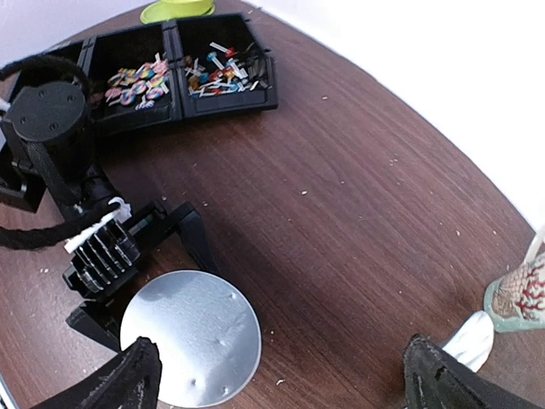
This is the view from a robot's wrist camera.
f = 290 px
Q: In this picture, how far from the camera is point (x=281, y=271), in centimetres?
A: Close to 29cm.
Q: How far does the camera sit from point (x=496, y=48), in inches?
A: 12in.
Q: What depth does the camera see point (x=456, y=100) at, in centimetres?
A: I'd say 41cm.
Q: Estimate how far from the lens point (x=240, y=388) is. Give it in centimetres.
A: 14cm or so.
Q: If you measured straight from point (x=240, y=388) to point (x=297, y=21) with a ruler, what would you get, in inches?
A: The distance is about 25in.
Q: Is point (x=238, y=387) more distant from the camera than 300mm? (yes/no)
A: No.
